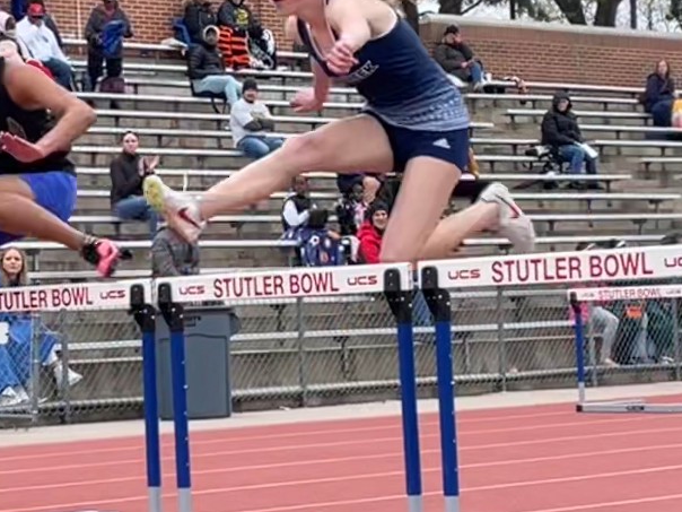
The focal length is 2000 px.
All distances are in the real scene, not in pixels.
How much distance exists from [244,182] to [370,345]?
12504mm

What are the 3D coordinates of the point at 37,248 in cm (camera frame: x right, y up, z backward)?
(-294, 8, -1932)

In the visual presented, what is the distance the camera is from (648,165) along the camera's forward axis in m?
28.6

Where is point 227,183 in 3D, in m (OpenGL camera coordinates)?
(-0.44, 0.28, -7.80)

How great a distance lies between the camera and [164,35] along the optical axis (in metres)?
28.6

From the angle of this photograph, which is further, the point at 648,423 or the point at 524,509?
the point at 648,423

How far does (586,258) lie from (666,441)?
23.8 ft

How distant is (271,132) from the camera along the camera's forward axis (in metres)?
22.9

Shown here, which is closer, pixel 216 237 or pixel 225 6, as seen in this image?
pixel 216 237

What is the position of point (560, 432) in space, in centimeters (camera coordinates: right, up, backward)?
(164, -132, -1521)

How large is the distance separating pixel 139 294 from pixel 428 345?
12.3m

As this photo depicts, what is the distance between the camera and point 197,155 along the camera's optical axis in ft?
74.0

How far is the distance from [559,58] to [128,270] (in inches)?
629

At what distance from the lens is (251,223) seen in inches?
862

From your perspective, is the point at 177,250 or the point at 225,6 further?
the point at 225,6

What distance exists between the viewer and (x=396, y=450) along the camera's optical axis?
46.1 ft

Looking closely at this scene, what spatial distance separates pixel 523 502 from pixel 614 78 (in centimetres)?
2529

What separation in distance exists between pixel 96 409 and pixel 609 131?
13.7m

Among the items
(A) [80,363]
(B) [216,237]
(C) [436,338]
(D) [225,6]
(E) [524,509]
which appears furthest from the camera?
(D) [225,6]

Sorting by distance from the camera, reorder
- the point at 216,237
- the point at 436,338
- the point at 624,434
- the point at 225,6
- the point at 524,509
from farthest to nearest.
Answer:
the point at 225,6
the point at 216,237
the point at 624,434
the point at 524,509
the point at 436,338

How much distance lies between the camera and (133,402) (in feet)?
59.6

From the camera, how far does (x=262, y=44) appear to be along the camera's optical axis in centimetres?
2726

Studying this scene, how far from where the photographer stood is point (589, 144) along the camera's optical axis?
1116 inches
